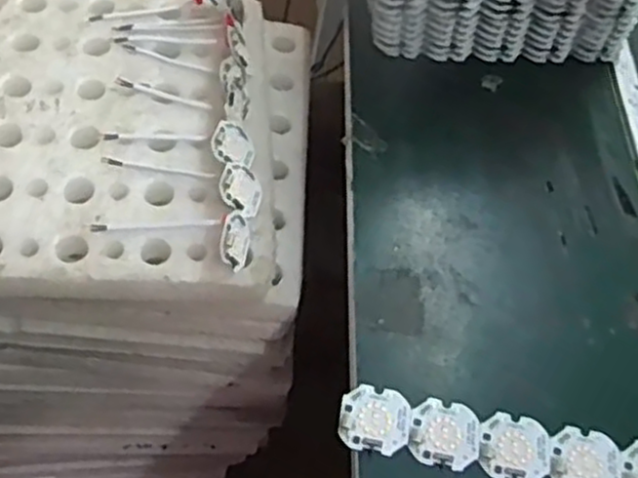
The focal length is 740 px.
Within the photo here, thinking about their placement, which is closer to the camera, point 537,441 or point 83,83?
point 537,441

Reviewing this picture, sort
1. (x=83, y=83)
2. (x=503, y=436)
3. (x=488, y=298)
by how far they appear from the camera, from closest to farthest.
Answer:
(x=503, y=436), (x=488, y=298), (x=83, y=83)

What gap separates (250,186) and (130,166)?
0.112 m

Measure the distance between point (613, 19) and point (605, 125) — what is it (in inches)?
3.68

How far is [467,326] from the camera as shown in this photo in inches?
22.27

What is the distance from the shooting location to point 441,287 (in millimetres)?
581

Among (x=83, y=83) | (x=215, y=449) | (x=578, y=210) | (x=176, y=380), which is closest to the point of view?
(x=578, y=210)

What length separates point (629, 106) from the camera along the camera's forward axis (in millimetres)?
711

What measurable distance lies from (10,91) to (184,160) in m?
0.183

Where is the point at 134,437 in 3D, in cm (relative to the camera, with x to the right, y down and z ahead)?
(-23.4, 25.2, 91.0)

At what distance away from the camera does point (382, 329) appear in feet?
1.811

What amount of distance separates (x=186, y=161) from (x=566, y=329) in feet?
1.159

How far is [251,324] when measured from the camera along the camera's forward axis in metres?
0.675

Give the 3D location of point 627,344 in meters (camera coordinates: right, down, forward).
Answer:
(0.227, 0.079, 0.568)

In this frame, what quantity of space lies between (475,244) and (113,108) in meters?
0.355

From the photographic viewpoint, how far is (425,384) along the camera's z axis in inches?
20.92

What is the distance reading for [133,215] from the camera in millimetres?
634

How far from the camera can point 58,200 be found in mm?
631

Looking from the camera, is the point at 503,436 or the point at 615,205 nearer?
the point at 503,436

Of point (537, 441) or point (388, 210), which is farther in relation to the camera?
point (388, 210)

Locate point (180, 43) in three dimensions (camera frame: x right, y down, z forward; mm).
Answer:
(-141, -199, 760)

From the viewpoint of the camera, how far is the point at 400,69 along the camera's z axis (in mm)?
722

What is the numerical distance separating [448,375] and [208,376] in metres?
0.316
